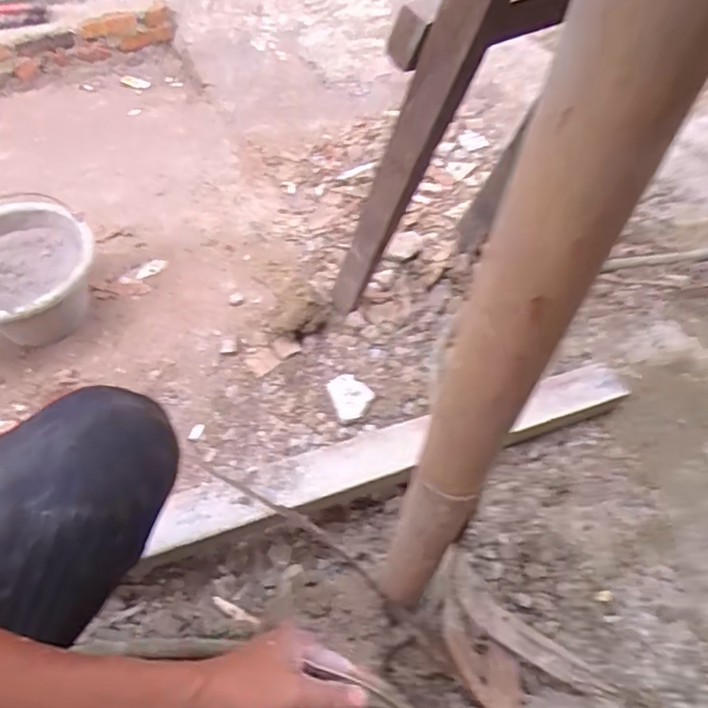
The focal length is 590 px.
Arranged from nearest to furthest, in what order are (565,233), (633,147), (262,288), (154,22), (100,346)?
(633,147), (565,233), (100,346), (262,288), (154,22)

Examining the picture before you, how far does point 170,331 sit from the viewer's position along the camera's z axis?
1063mm

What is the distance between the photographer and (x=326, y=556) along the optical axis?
2.863ft

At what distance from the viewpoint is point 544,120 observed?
26.2 centimetres

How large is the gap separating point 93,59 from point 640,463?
1.579 metres

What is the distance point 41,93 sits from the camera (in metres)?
1.441

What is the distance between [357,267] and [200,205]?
19.54 inches

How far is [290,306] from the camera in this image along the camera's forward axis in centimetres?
103.0

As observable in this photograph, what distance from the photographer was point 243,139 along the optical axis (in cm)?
144.5

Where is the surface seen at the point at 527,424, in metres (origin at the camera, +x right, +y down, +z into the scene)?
(0.241, 0.096, 0.864)

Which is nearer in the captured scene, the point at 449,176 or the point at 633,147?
the point at 633,147

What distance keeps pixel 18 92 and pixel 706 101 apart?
1.767m

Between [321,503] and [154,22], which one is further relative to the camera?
[154,22]

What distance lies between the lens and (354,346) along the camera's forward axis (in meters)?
1.062

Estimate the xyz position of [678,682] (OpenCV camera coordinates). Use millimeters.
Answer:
(339, 343, 682)

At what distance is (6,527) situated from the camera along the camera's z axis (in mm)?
391

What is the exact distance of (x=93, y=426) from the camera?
1.420 feet

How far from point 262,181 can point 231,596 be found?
36.98 inches

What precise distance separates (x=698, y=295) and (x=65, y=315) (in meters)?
1.154

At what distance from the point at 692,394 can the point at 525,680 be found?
1.593 feet

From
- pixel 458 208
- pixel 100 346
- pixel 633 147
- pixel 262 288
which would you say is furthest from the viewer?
pixel 458 208

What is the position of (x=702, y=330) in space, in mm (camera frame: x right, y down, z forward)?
(581, -44, 1051)

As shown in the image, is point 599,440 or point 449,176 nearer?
point 599,440
